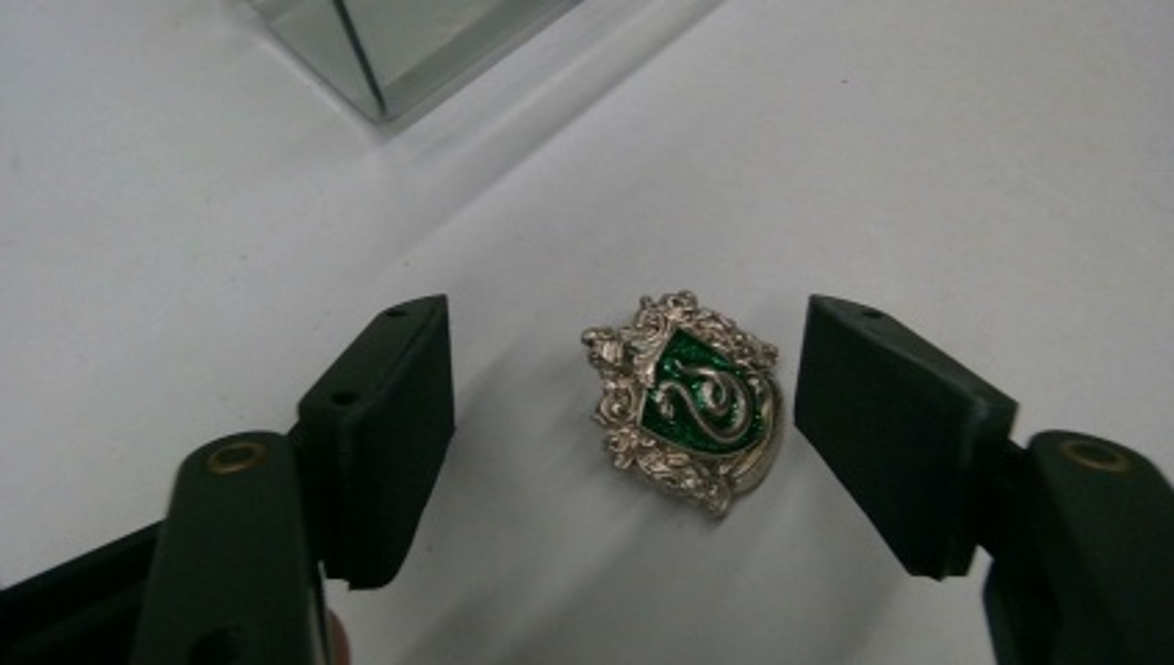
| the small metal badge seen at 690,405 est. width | 0.039 m |
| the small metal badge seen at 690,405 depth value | 0.103 m |
